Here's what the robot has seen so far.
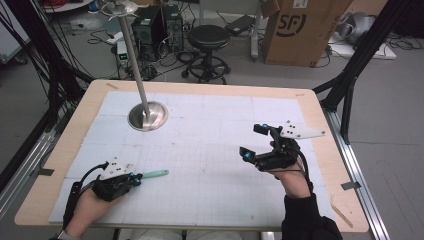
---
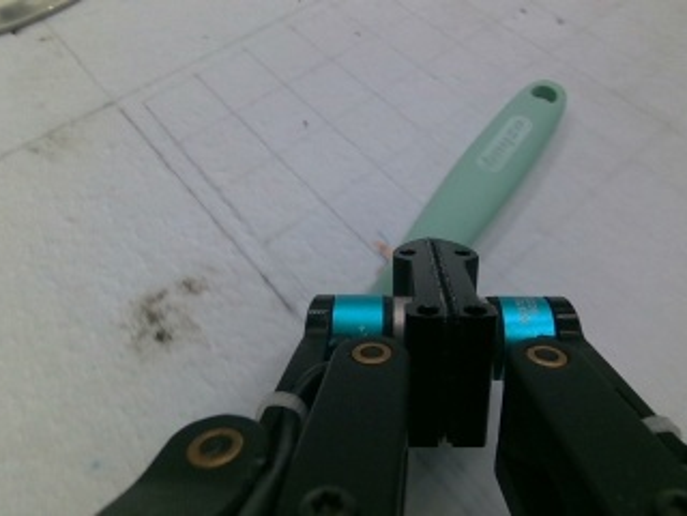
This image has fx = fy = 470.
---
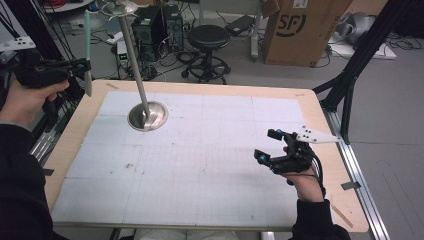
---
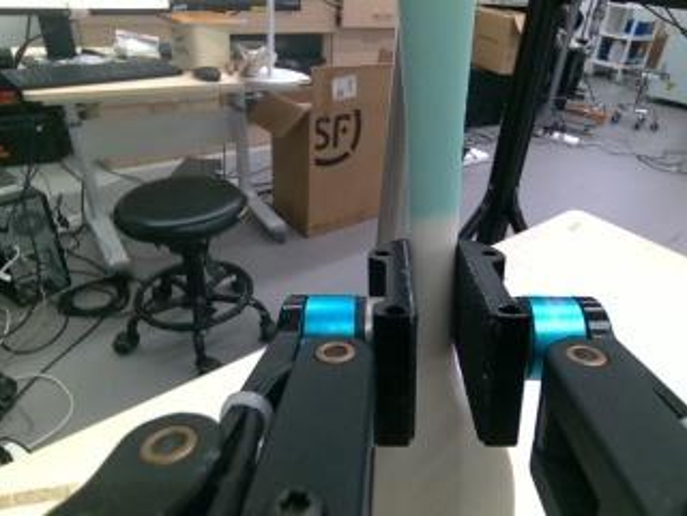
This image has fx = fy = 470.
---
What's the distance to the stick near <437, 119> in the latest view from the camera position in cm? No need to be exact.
about 8 cm
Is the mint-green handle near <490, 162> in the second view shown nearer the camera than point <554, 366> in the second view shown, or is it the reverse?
point <554, 366> in the second view shown
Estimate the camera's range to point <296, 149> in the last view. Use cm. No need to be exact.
about 177 cm
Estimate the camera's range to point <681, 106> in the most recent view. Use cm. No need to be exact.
about 422 cm
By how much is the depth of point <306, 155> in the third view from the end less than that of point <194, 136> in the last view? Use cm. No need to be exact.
176 cm
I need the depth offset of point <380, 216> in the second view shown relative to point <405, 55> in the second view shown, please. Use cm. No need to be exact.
about -3 cm
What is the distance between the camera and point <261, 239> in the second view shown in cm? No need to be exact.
about 13 cm
